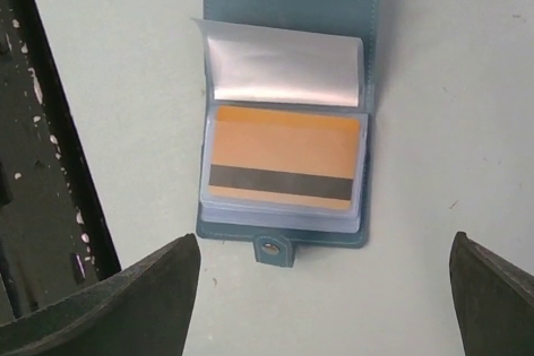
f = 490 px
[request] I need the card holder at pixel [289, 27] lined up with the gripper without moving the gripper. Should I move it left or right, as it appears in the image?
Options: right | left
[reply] right
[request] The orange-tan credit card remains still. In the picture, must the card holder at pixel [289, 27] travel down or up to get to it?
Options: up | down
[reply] down
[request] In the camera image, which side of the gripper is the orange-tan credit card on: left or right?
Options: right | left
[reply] left
